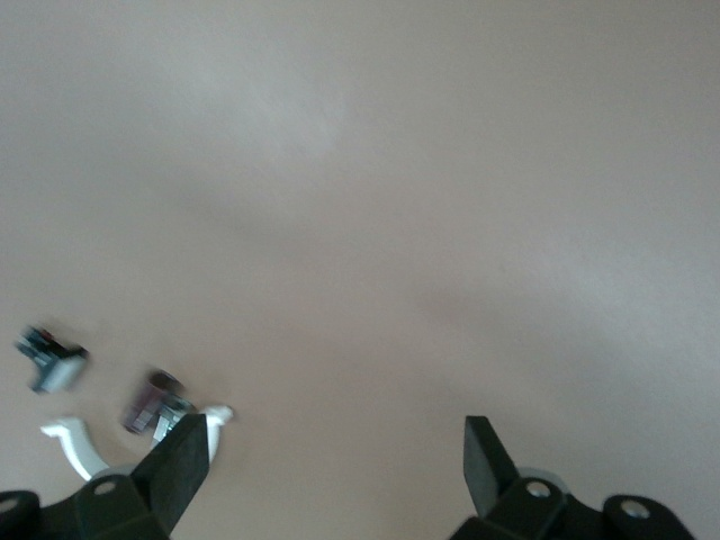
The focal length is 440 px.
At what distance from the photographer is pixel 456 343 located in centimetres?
41.4

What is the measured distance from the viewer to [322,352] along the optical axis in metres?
0.43

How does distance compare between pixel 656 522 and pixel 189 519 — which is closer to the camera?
pixel 656 522

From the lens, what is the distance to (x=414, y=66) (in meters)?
0.38

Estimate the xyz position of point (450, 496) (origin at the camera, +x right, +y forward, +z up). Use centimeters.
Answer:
(8.8, 43.8, -22.4)

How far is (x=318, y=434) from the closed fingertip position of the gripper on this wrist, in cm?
29.8

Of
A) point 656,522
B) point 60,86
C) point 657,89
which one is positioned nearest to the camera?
point 656,522

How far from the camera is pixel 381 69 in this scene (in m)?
0.38

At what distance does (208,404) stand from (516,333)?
0.32m

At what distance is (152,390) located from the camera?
0.43m

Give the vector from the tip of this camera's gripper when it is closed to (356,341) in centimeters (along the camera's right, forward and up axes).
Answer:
(0.3, 25.9, -0.2)

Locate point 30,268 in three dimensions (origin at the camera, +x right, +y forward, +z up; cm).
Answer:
(-34.6, 44.9, 0.7)

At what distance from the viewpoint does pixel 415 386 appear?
424 millimetres

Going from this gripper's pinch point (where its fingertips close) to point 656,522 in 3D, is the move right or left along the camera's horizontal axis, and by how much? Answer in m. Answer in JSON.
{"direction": "right", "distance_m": 0.073}

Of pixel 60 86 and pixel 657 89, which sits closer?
pixel 657 89

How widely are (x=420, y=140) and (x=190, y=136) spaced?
0.22 meters

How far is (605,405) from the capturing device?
1.339 ft

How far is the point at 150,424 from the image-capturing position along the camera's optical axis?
0.44 metres

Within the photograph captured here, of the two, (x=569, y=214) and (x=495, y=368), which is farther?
(x=495, y=368)

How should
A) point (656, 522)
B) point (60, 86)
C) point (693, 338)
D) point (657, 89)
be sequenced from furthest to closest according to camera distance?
point (60, 86) > point (693, 338) > point (657, 89) > point (656, 522)

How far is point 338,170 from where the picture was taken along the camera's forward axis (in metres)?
0.40

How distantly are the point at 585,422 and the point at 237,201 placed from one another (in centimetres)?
39.3

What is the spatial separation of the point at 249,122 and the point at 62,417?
1.240 ft

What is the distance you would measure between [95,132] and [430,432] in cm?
44.0

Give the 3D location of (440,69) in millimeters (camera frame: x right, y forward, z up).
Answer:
(67, 379, 180)

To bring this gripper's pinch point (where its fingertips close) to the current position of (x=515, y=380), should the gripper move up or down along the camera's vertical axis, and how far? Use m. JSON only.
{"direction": "down", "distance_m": 0.039}

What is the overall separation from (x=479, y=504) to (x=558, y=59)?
371mm
